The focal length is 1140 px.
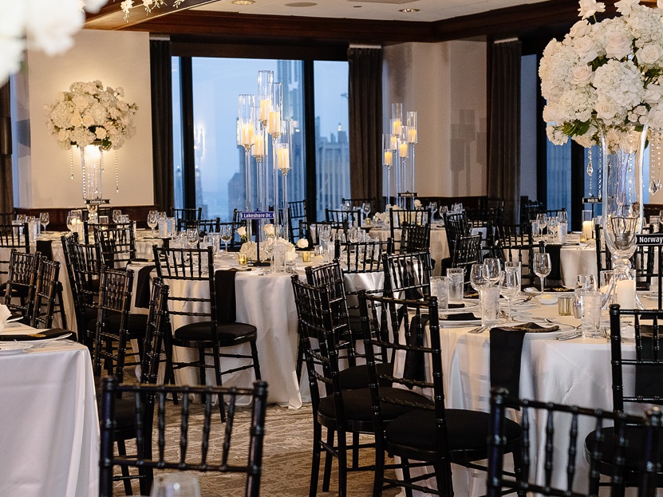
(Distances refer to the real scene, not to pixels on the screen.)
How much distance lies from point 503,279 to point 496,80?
34.3ft

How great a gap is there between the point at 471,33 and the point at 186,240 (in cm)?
739

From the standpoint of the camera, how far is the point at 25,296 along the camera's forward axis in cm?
736

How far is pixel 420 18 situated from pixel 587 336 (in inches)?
432

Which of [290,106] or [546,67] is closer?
[546,67]

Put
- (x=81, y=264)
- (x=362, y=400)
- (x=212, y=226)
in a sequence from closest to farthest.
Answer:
1. (x=362, y=400)
2. (x=81, y=264)
3. (x=212, y=226)

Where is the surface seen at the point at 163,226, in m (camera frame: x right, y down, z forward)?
(-1.53, -0.20, 10.46)

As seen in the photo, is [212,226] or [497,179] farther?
[497,179]

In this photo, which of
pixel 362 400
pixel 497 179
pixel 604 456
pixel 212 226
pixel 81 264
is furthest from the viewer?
pixel 497 179

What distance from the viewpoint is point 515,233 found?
1298 centimetres

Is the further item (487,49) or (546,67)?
(487,49)

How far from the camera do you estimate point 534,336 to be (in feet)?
15.0

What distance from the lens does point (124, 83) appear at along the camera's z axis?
1378cm

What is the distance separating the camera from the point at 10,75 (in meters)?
1.34

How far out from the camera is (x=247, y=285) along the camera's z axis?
7620 millimetres

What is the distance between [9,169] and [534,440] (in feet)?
35.6

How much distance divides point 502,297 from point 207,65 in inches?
440

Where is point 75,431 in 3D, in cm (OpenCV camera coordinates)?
(-98, 70, 436)

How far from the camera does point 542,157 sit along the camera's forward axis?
15480 mm

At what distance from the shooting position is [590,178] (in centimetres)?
1466

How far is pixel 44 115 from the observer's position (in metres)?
13.4

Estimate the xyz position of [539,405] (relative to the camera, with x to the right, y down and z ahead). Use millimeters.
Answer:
(447, 338, 2454)

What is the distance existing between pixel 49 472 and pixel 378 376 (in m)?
1.38
